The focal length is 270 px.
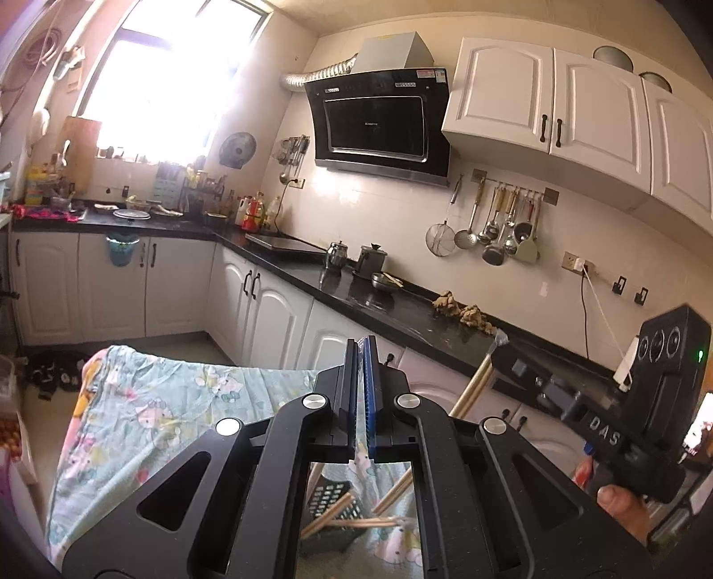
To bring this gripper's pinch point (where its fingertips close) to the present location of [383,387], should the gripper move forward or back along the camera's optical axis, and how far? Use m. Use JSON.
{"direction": "back", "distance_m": 0.040}

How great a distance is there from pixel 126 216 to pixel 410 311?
1.48 m

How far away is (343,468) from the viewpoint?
1.431 feet

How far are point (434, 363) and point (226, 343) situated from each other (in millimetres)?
1178

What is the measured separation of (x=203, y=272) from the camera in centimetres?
141.4

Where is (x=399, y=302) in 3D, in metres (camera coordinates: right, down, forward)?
(0.176, 0.074, 1.107)

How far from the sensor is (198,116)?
146.7 centimetres

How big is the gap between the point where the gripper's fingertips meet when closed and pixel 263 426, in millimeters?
65

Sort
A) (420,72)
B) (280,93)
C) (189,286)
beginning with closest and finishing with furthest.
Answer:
(420,72)
(189,286)
(280,93)

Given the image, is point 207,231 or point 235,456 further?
point 207,231

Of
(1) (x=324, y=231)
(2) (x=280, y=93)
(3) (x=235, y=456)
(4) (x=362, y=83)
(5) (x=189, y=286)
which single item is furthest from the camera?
(2) (x=280, y=93)

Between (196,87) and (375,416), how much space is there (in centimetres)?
224.5

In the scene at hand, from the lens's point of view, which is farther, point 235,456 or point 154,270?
point 154,270

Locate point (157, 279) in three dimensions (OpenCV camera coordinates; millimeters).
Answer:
(-1055, -26, 1185)

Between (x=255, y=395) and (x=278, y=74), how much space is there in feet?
7.74

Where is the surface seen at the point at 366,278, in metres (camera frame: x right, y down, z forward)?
(0.049, -0.026, 1.340)

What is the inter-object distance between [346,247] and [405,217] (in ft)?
1.14

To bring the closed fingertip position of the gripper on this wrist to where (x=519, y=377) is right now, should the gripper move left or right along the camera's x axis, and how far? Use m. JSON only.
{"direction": "right", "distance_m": 0.101}

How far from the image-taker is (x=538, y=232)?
1014 millimetres

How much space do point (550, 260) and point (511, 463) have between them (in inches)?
49.16

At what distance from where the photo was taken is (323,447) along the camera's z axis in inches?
2.62

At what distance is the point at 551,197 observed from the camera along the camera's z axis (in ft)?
3.18

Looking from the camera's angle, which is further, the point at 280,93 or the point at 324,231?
the point at 280,93

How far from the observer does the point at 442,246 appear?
125.6 cm

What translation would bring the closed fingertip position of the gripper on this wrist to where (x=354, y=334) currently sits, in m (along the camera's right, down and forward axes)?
(-0.004, 0.133, 0.769)

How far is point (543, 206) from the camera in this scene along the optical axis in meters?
0.99

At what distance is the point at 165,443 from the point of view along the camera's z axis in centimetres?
33.2
